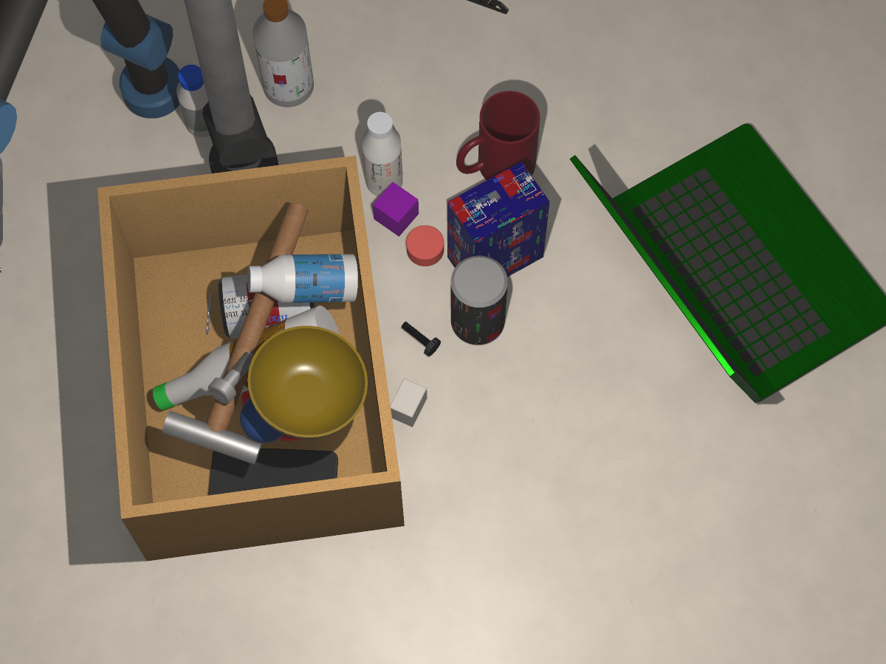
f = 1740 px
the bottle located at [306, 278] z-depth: 1.97 m.
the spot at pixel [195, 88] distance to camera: 2.13 m.
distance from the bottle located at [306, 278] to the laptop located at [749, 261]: 0.56 m.
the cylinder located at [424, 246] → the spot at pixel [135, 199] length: 0.36 m.
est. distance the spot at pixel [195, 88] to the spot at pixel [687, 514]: 0.79 m.
